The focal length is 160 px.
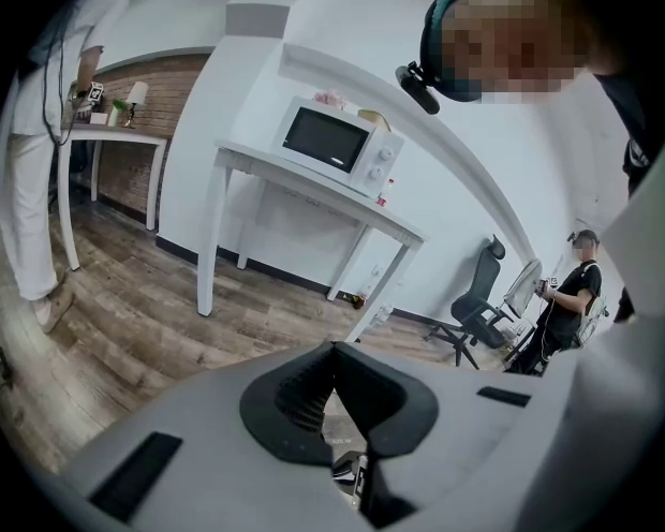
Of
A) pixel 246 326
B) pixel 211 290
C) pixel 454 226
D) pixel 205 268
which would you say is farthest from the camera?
pixel 454 226

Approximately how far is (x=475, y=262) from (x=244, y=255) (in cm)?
210.6

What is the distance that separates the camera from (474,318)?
1033 millimetres

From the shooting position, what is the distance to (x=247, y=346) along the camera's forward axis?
0.647m

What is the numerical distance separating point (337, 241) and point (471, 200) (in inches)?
47.14

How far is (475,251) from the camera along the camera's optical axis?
1277 mm

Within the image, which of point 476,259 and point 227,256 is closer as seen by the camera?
point 227,256

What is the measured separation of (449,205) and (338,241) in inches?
36.91

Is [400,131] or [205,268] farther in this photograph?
[400,131]

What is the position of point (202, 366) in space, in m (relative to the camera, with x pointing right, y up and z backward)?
(-0.510, -0.396, -0.468)

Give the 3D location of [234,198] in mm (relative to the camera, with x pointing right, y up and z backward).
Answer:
(-644, 441, -916)

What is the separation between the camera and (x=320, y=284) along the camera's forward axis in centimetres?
125.2

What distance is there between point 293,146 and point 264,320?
836 mm

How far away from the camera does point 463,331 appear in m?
1.195

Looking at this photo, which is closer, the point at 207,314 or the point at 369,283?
the point at 207,314

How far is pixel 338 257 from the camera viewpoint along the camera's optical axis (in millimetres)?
1172

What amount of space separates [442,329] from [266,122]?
2453 millimetres

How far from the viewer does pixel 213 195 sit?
43.2 centimetres

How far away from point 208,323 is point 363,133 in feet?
3.351

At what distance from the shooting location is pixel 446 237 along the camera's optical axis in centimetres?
118.3

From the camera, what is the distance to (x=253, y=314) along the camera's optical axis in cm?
82.3

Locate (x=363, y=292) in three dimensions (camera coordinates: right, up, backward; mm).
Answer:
(257, -222, -1334)

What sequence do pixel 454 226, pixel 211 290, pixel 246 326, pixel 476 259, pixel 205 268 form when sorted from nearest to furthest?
1. pixel 205 268
2. pixel 211 290
3. pixel 246 326
4. pixel 454 226
5. pixel 476 259
